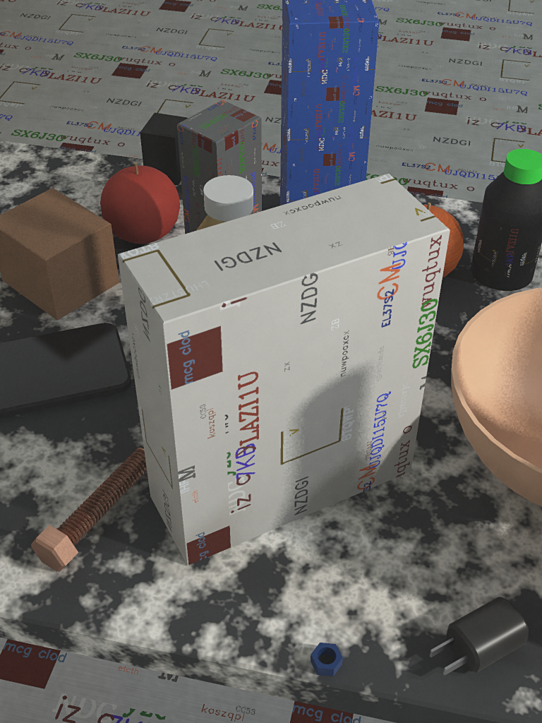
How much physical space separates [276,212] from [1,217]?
1.070 feet

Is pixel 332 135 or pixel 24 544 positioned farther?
pixel 332 135

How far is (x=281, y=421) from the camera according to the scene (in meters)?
0.557

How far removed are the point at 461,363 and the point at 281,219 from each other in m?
0.196

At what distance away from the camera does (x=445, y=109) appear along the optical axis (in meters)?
2.205

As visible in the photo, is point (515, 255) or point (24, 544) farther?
point (515, 255)

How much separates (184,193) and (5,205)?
261 mm

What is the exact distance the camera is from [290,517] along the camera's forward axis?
62.7 centimetres

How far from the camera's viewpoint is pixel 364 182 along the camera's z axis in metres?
0.551

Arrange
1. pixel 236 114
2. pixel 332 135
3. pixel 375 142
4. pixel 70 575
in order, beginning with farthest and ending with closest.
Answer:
1. pixel 375 142
2. pixel 332 135
3. pixel 236 114
4. pixel 70 575

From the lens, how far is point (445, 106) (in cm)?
221.5

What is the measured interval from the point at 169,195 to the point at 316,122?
14.3cm

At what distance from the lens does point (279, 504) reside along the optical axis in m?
0.611

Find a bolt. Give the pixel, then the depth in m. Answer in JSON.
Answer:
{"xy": [87, 514], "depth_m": 0.613}

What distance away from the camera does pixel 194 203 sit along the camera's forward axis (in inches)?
27.53

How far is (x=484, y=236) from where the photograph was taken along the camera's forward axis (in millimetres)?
781

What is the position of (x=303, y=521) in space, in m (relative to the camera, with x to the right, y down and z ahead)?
(0.022, 0.105, 0.632)

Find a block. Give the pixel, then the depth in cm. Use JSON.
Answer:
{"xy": [162, 145], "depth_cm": 88.4}

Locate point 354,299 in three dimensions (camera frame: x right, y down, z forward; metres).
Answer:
(0.045, -0.034, 0.519)
